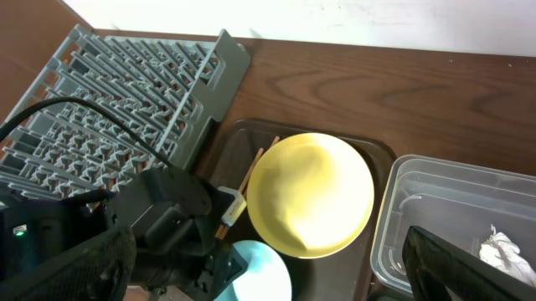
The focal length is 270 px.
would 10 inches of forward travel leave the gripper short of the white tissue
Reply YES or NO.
NO
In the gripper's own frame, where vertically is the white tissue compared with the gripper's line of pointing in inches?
In the end effector frame, the vertical misalignment between the approach axis and the white tissue is 5.9 inches down.
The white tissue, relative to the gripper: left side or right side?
The lateral correction needed for the white tissue is to the right.
